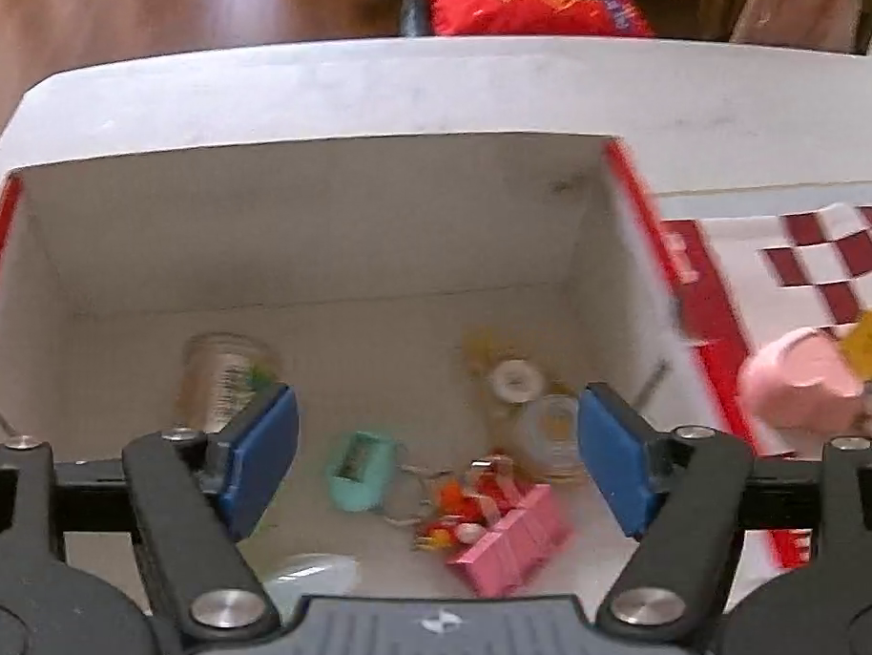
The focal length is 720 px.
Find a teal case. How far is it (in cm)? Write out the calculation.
Pixel: (359, 467)
Opposite edges: (336, 462), (391, 484)
Size in pixels = √((391 − 336)² + (484 − 462)²) = 59 px
Physical size ≈ 2.6 cm
Depth = focal length × physical size ÷ size in pixels = 720 × 2.6 ÷ 59 = 31.7 cm
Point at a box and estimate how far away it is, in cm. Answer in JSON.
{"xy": [314, 188], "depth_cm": 31.8}
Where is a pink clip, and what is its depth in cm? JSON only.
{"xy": [516, 541], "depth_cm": 27.6}
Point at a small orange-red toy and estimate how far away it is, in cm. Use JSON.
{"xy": [462, 513], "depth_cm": 28.7}
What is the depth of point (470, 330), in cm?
36.7
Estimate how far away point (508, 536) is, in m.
0.274
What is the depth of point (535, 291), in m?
0.387
